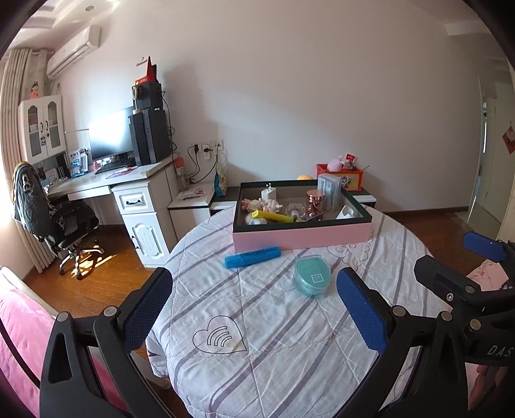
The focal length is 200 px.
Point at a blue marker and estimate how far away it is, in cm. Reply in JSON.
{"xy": [253, 256], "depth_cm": 34.5}
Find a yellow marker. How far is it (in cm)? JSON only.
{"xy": [274, 217], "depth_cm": 40.1}
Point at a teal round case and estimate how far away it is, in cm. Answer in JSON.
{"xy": [313, 277], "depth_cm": 27.0}
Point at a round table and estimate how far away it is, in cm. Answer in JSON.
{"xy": [257, 370], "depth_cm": 17.1}
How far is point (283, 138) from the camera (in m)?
1.44
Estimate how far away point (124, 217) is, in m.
1.13
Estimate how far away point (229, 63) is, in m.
1.18
